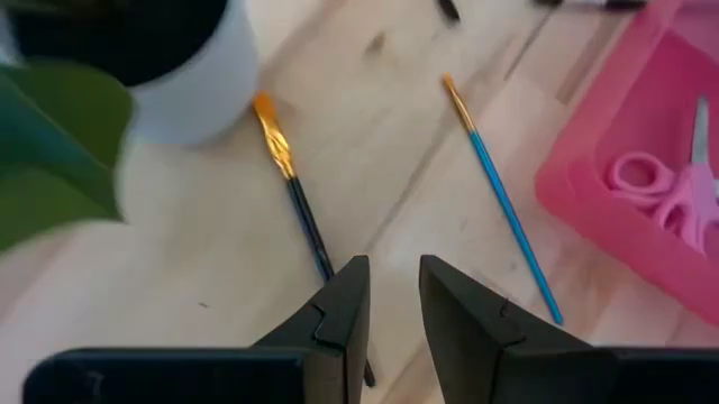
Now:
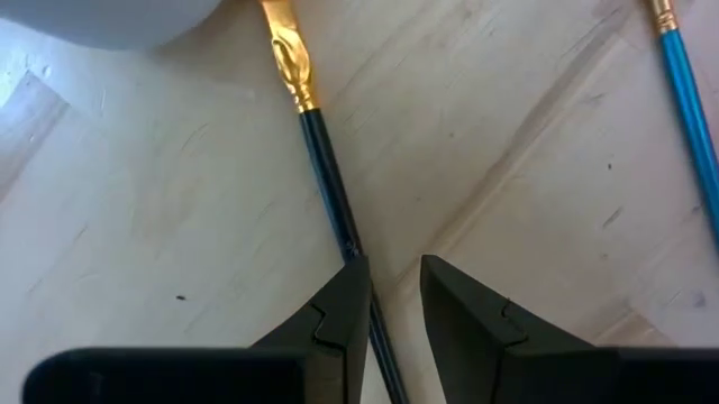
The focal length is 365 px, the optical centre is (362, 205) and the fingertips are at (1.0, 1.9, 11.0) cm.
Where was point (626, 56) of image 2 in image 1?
[456, 141]
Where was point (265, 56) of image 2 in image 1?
[261, 148]
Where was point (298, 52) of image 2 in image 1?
[282, 144]
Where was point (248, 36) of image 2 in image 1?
[251, 137]
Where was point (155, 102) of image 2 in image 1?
[190, 177]
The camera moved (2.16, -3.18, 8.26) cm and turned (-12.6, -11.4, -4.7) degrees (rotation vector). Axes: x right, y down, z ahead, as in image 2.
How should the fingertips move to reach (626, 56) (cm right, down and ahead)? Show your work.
Match in image 1: (456, 141)
Lens distortion: small
With the camera's turn undone = (456, 141) rotated by (12.6, 11.4, 4.7) degrees = (558, 57)
Disparity in x = 558 - 626 = -68 px
Pixels from centre = 558 - 362 = 196 px
Depth = (focal length * move right - pixels from centre * move ahead) / disparity = (365 * 2.16 - 196 * 8.26) / (-68) = (788.4 - 1618.96) / (-68) = -830.56 / (-68) = 12.2 cm
Right of the camera = (x - centre x) * depth / focal length = (626 - 362) * 12.2 / 365 = 8.8 cm
Down from the camera = (y - centre y) * depth / focal length = (56 - 205) * 12.2 / 365 = -5.0 cm
Offset = (right, down, depth) - fingertips = (8.8, -5.0, 12.2) - (1.0, 1.9, 11.0) = (7.8, -6.9, 1.2) cm
Between the fingers? no
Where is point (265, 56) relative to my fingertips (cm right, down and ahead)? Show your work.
Match in image 1: (261, 148)
Lens distortion: small
With the camera's turn undone = (261, 148) rotated by (12.6, 11.4, 4.7) degrees = (341, 59)
Disparity in x = 341 - 265 = 76 px
Pixels from centre = 341 - 362 = -21 px
Depth = (focal length * move right - pixels from centre * move ahead) / disparity = (365 * 2.16 - (-21) * 8.26) / 76 = (788.4 - (-173.46)) / 76 = 961.86 / 76 = 12.7 cm
Right of the camera = (x - centre x) * depth / focal length = (265 - 362) * 12.7 / 365 = -3.4 cm
Down from the camera = (y - centre y) * depth / focal length = (56 - 205) * 12.7 / 365 = -5.2 cm
Offset = (right, down, depth) - fingertips = (-3.4, -5.2, 12.7) - (1.0, 1.9, 11.0) = (-4.4, -7.1, 1.7) cm
Between the fingers? no
